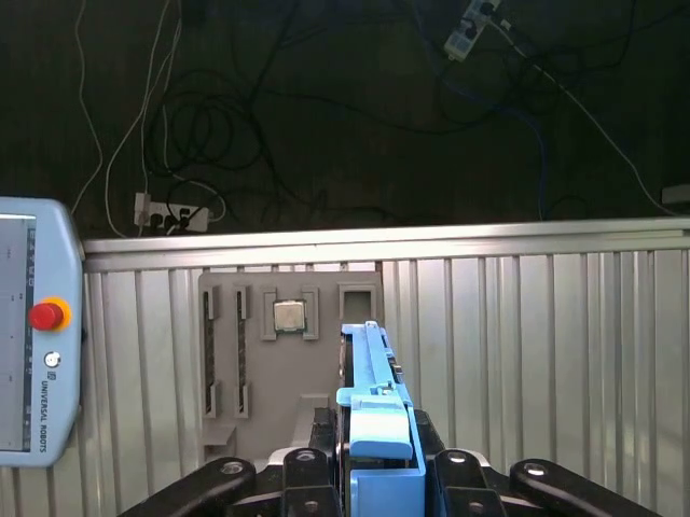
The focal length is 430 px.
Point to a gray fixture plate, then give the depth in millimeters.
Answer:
(252, 373), 485 millimeters

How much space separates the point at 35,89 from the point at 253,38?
2.277 feet

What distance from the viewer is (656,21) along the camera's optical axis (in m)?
1.313

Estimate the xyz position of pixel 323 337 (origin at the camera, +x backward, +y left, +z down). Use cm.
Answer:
(-48.4, 2.4, 8.3)

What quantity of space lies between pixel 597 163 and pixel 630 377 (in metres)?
1.062

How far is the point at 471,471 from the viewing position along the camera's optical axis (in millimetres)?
107

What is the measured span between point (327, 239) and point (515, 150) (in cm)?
106.0

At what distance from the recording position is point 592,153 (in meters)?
1.337

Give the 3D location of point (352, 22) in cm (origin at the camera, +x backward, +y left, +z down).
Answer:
(-129.1, -2.1, -74.0)

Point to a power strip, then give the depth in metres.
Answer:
[174, 219], 1.304 metres

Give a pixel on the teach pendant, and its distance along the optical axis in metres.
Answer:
[32, 354], 0.456 metres

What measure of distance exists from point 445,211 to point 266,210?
555 millimetres

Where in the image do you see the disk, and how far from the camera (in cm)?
[373, 373], 16.9 cm

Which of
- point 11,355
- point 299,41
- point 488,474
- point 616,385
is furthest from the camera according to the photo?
point 299,41

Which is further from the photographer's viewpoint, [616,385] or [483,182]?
[483,182]

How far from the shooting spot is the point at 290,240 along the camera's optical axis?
48.9 centimetres

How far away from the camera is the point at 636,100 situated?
1329mm

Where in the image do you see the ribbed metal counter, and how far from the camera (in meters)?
[539, 354], 0.497 meters

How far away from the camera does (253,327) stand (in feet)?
1.582

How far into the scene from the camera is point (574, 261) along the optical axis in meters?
0.494

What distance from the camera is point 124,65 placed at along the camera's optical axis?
4.246 ft

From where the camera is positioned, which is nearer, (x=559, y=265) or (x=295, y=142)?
(x=559, y=265)

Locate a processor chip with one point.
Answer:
(287,316)
